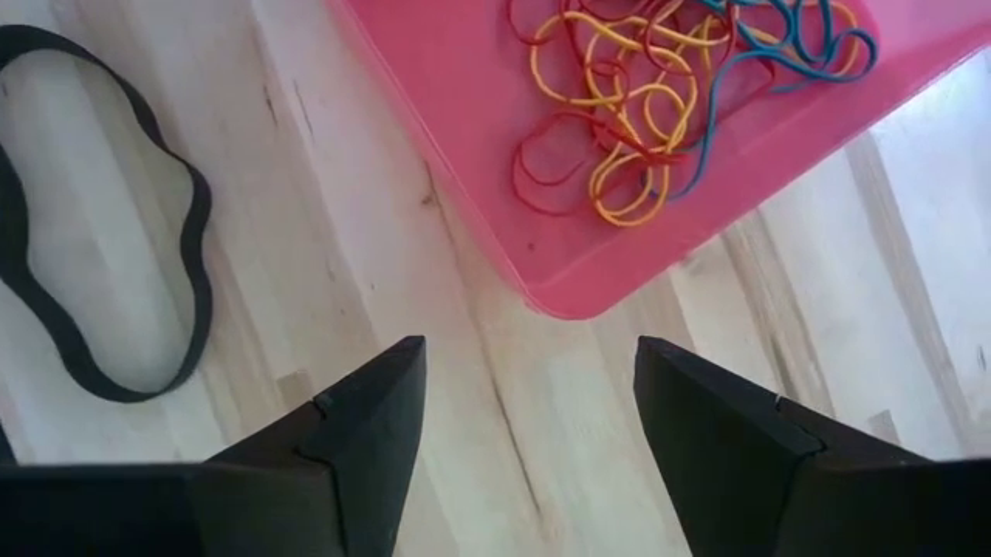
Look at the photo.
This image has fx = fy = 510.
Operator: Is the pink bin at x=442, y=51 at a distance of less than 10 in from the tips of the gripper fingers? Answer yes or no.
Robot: yes
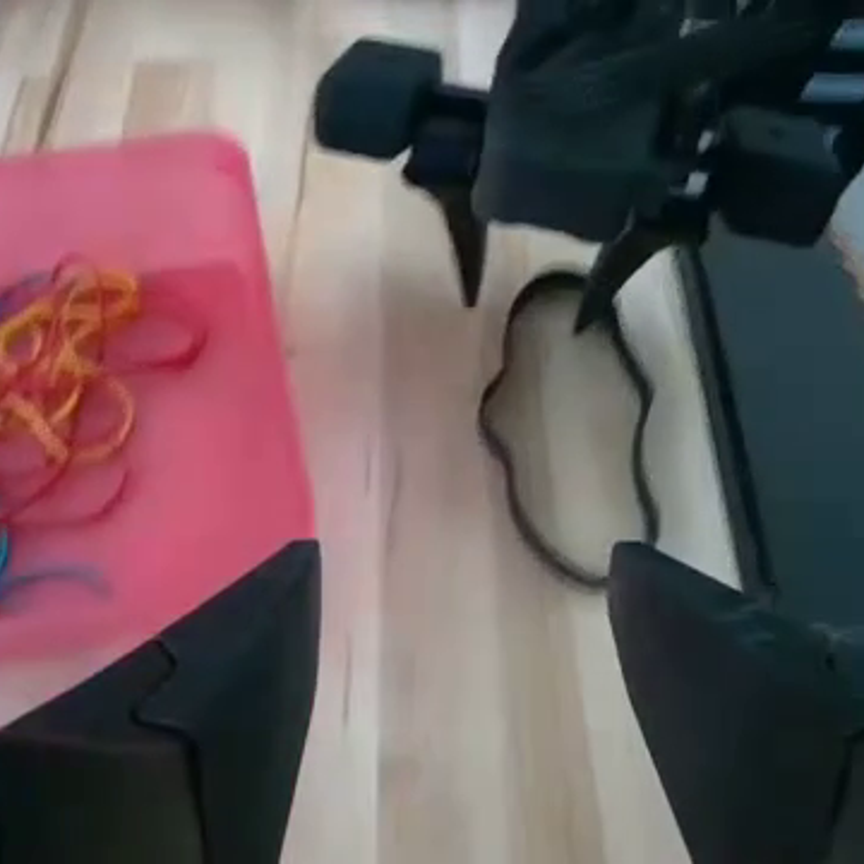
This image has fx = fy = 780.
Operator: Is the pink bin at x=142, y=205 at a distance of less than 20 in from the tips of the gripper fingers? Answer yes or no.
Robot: yes
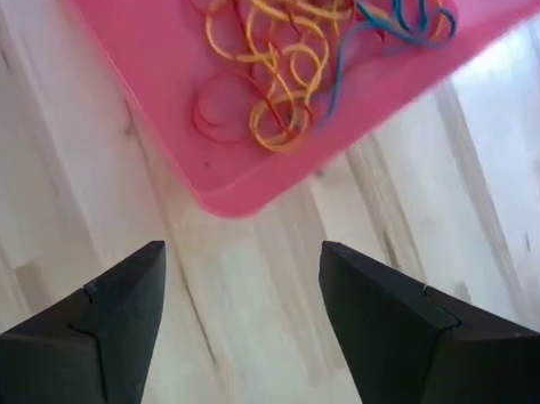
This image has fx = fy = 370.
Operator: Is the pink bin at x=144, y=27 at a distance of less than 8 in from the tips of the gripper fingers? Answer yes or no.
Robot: yes
